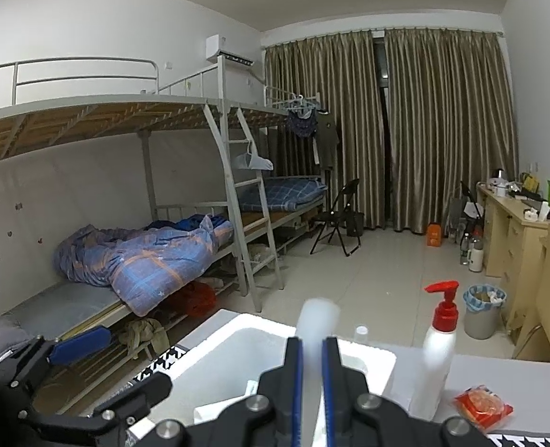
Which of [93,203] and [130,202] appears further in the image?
[130,202]

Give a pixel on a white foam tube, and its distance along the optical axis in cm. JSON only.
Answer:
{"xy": [318, 315], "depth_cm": 12.4}

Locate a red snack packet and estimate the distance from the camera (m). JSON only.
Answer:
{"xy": [482, 405], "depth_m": 0.246}

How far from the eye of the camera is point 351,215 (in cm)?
326.6

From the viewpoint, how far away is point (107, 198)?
2142 mm

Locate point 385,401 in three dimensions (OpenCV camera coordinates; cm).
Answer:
(3.1, 5.0, 6.7)

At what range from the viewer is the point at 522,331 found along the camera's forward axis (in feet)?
3.276

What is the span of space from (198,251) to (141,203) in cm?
123.3

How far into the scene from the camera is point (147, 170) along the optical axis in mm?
2476

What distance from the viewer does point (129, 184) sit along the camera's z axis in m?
2.326

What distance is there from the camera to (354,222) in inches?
129.11

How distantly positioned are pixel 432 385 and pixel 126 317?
1790 mm

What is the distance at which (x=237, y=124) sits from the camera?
2424mm

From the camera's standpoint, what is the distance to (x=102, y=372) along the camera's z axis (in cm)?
132.9

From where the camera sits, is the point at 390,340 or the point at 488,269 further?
the point at 488,269

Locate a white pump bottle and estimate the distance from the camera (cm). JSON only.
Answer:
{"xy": [438, 351], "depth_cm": 24.0}

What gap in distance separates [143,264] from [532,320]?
1.937 metres

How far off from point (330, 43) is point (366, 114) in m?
1.155

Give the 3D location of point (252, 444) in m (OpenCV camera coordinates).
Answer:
(-0.008, 0.055, 0.059)

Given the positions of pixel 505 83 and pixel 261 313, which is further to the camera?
pixel 505 83
